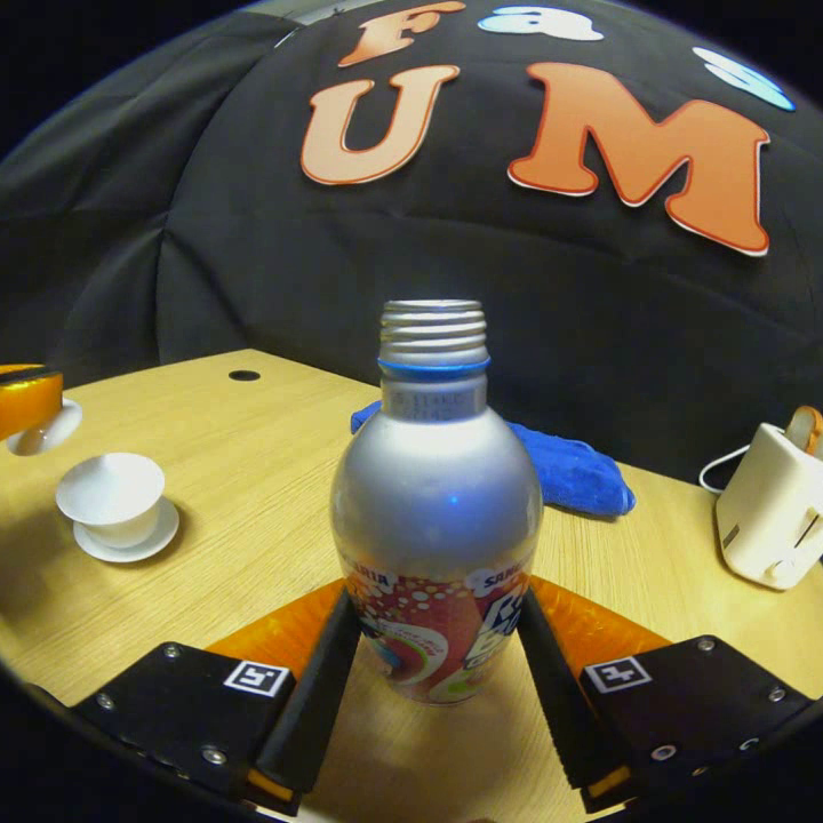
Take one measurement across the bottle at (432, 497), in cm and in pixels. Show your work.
True span ≈ 5.5 cm
Edge pixels: (333, 478), (540, 519)
Span in the image = sqrt((540 - 333)^2 + (519 - 478)^2) = 211 px
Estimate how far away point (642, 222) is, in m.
0.31
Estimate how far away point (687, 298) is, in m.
0.34
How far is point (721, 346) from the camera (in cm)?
34.2
